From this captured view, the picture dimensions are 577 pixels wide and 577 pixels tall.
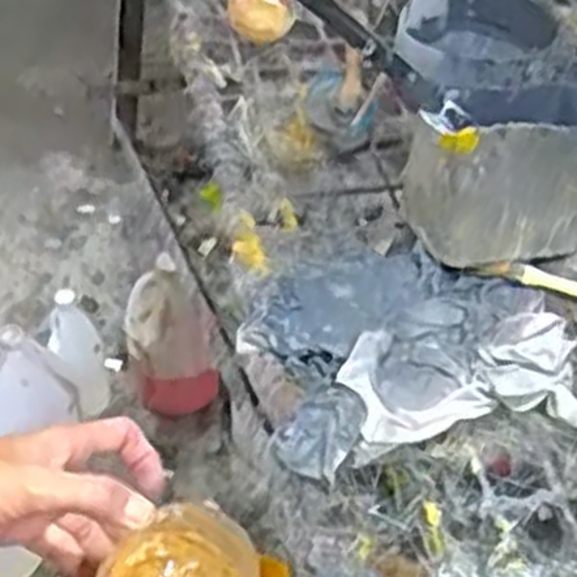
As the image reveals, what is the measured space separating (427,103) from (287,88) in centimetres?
30.1

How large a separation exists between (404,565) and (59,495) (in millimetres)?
316

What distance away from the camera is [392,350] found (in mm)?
838

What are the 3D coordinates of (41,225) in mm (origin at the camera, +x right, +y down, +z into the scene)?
(-475, -124, 1950)

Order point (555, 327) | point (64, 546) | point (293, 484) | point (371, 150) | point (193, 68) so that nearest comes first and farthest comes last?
point (64, 546), point (293, 484), point (555, 327), point (371, 150), point (193, 68)

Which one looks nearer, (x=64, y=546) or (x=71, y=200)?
(x=64, y=546)

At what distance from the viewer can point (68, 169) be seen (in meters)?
2.07

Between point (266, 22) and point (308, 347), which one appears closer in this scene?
point (308, 347)

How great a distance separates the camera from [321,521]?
2.422 feet

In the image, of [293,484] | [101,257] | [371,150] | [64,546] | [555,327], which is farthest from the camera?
[101,257]

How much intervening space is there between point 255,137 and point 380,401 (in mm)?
376

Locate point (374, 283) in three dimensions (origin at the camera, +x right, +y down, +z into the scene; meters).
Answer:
(0.077, -0.004, 0.887)

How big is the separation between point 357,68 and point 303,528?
0.50m

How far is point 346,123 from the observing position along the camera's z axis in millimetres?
1007

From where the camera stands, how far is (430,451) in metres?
0.78

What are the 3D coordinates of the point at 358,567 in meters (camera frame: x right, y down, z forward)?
(0.050, 0.197, 0.714)

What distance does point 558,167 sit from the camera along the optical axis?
868mm

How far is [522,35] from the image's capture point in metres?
1.09

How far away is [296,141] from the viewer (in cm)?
103.0

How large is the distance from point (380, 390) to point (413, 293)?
0.422 ft

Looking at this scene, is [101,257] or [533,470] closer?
[533,470]

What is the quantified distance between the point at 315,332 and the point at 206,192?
1226mm

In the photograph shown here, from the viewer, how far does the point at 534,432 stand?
798 mm
